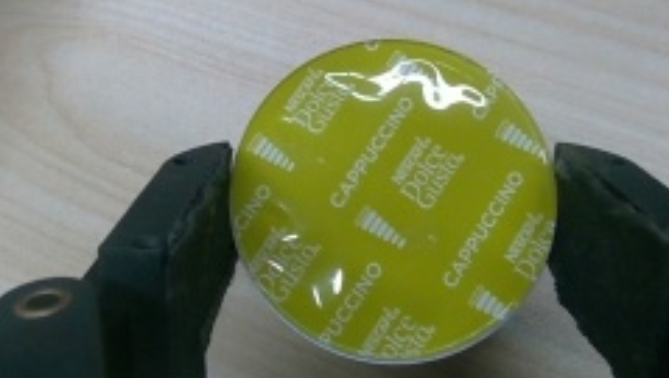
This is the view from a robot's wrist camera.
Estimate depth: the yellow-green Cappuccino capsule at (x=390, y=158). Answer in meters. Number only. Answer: 0.086
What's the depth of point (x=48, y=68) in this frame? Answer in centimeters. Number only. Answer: 15.2
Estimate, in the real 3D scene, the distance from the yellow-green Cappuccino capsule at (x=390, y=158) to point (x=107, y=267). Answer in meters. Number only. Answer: 0.040
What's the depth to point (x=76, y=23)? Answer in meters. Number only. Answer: 0.156
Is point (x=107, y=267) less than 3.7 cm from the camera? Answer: No.
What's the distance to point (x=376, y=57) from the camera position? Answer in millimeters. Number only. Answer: 88
